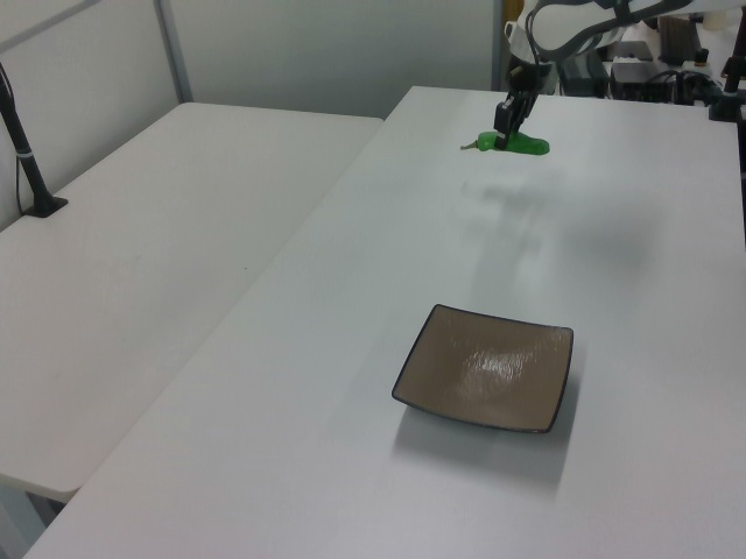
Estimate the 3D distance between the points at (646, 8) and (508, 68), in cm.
32.1
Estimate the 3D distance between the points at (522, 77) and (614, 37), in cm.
17.1
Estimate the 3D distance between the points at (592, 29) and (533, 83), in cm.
22.1
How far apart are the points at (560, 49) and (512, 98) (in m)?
0.21
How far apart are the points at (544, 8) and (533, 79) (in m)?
0.19
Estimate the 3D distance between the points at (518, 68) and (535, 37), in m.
0.15
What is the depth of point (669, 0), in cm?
97.6
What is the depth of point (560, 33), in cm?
107.7
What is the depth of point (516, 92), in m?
1.29
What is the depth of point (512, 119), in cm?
132.8
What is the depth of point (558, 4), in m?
1.07
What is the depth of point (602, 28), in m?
1.04
